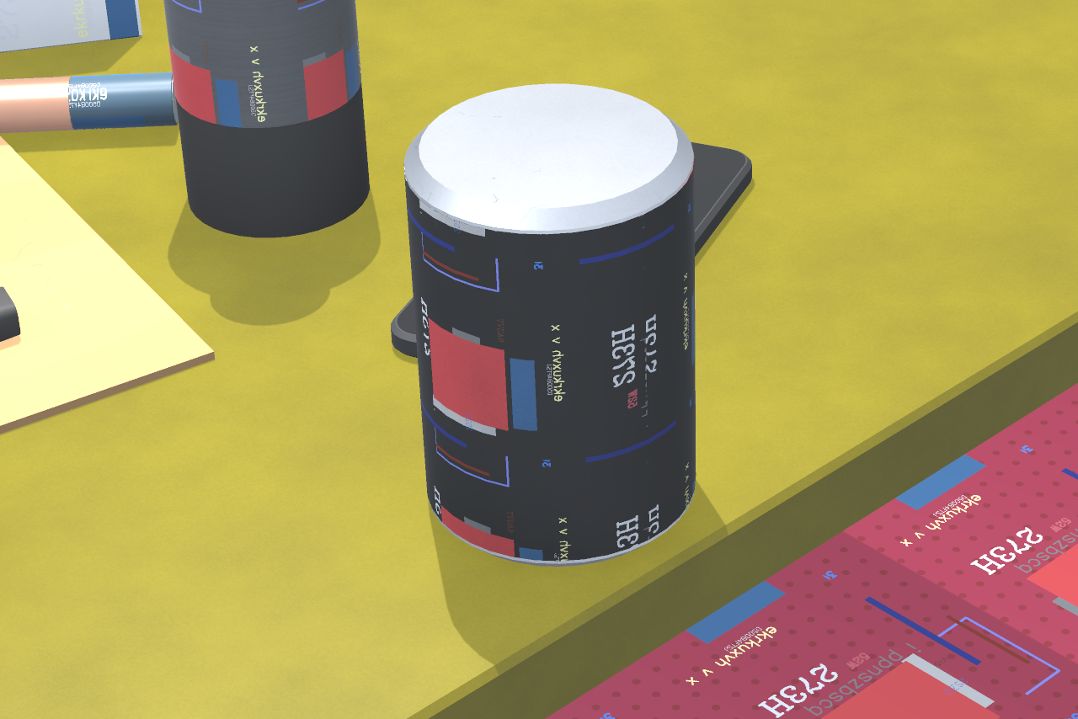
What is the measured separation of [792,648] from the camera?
1.73 m

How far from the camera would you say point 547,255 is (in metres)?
0.67

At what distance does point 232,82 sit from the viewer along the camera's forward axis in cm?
85.0

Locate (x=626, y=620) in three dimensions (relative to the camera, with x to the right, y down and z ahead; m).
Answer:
(0.023, 0.069, 0.723)

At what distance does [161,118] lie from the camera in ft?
3.06

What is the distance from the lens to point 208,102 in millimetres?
858

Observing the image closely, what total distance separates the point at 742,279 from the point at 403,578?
0.18m

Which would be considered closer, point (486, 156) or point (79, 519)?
point (486, 156)

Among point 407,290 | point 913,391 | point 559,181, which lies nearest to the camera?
point 559,181

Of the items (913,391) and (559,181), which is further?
(913,391)

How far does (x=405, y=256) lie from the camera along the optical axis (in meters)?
0.87

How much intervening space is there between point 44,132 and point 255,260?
122mm

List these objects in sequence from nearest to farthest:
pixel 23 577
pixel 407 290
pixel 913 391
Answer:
pixel 23 577 < pixel 913 391 < pixel 407 290

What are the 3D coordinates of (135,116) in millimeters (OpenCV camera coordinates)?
(-137, -83, 930)

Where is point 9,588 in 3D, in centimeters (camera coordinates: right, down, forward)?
(-14.1, 6.1, 72.9)

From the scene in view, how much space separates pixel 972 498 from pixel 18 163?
3.462ft

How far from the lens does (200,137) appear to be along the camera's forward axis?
86.8 centimetres

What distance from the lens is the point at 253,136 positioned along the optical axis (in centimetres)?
85.9

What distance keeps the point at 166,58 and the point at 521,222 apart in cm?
35.5

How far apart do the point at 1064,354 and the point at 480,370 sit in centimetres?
21.7

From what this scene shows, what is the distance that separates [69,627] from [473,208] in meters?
0.16

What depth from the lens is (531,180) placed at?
680 mm
